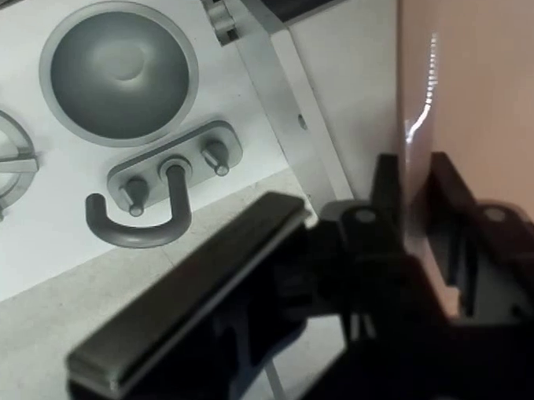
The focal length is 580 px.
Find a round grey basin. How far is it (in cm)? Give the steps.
Location: (118, 60)
Edge pixels: (40, 74), (197, 74)
Span in pixels = 197 - 40 = 157 px
True span ≈ 15.8 cm
Depth = focal length × true span / span in pixels = 580 × 15.8 / 157 = 58.4 cm
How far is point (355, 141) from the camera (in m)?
0.278
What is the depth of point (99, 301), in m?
1.250
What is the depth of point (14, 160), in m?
0.605
